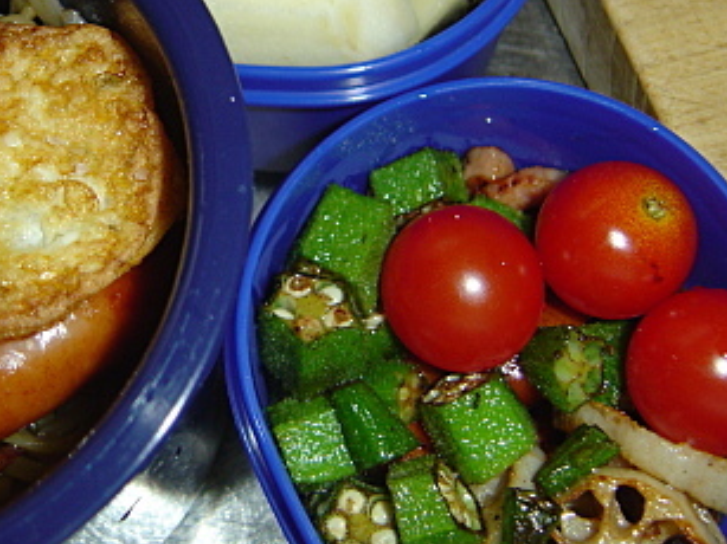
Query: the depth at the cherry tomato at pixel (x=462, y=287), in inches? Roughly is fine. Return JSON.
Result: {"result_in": 12}
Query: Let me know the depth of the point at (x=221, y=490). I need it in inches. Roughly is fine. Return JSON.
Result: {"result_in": 13}
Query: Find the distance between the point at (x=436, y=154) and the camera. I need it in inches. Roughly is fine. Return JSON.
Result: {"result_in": 13}
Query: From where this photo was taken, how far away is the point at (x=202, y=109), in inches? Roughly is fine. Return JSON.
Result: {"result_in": 10}
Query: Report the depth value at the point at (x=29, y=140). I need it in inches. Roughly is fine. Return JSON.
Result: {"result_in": 11}
